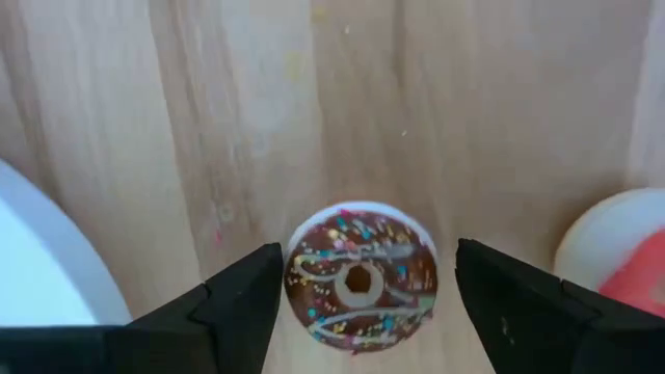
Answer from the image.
Distance from the end of the fingers to the tiny brown donut at (x=360, y=279), please. In m, please. 0.014
what is distance of the tiny red donut at (x=636, y=272) to the camera
In m, please. 0.093
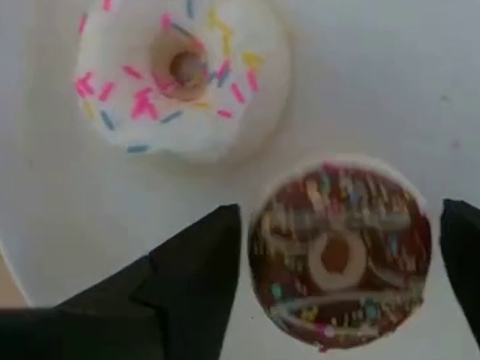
Distance from the end of the fingers to the tiny whitish-pink donut at (x=180, y=61), please. In m, please. 0.053
what is distance of the tiny brown donut at (x=337, y=255) to the camera
In m, please. 0.092
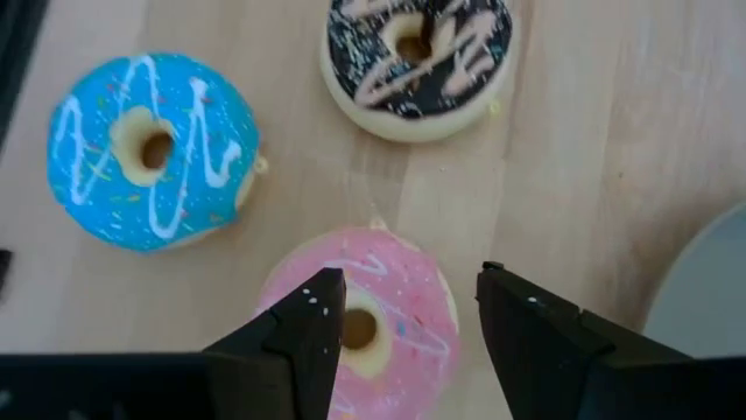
Distance from the end of the fingers to the pink donut at (x=371, y=321), please. In m, please. 0.051
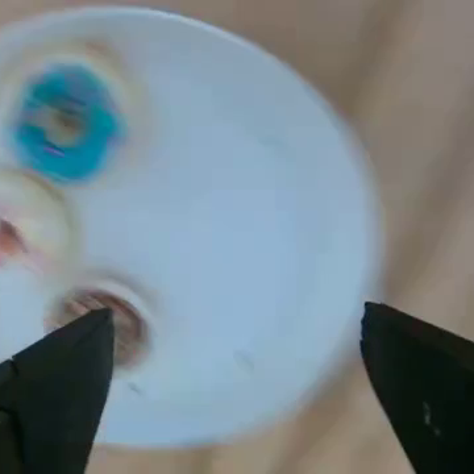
Distance from the end of the fingers to the white plate at (x=296, y=198), please. In m, please. 0.076
